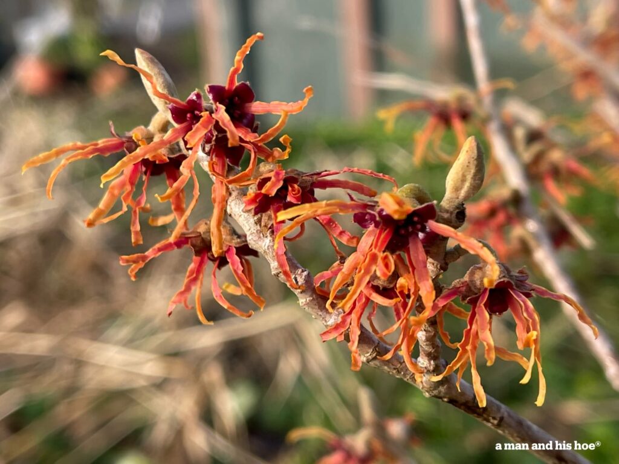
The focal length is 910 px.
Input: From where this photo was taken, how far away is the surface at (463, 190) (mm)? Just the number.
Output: 173
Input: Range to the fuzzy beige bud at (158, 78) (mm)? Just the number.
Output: 182
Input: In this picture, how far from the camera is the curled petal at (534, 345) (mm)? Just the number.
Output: 161
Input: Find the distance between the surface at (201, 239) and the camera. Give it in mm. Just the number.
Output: 188
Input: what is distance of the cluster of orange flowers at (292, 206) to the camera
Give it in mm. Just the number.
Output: 175
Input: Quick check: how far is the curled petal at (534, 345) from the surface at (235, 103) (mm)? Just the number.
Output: 75
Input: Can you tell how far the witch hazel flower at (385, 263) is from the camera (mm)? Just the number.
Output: 165
